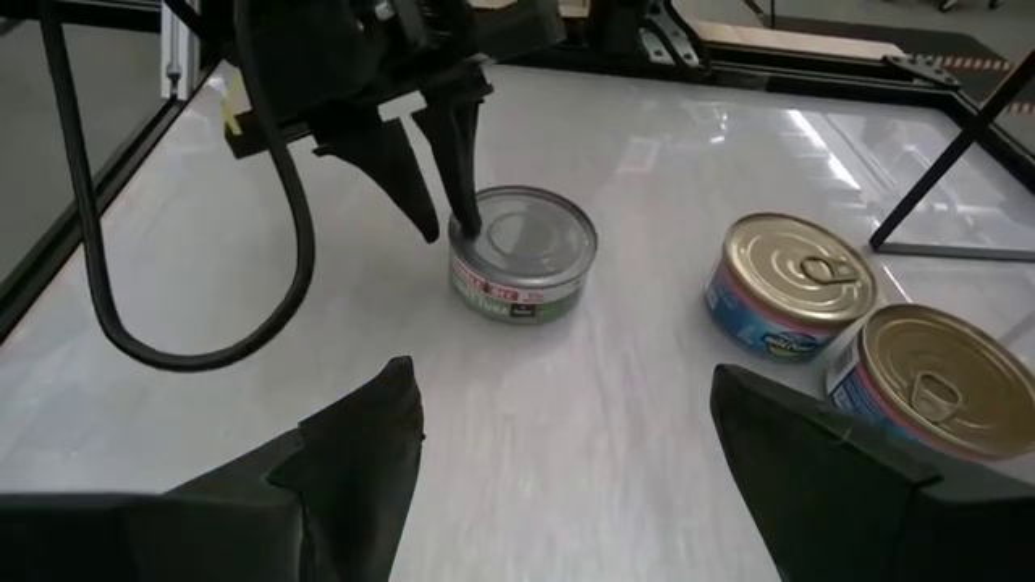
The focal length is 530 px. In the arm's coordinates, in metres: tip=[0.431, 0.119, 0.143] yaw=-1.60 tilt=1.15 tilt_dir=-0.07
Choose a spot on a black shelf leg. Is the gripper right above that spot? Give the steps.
Black shelf leg: pixel (956, 146)
Going straight down, the gripper lands: below the picture
Gap right in the picture: about 0.257 m
Gap up in the picture: about 0.228 m
Picture right, in the arm's axes = (cos(yaw), sin(yaw)) = (cos(-1.60), sin(-1.60)) = (-0.029, -1.000)
Picture up, in the arm's axes = (-sin(yaw), cos(yaw)) = (1.000, -0.029)
Move = gap right * picture right + gap up * picture up = 0.257 * (-0.029, -1.000) + 0.228 * (1.000, -0.029) = (0.221, -0.264) m
Target = tip + move = (0.431, 0.119) + (0.221, -0.264) = (0.652, -0.145) m
Length of the move = sqrt(0.221^2 + (-0.264)^2) = 0.344 m
Lined up (within 0.02 m)? 0.344 >= 0.02, so no
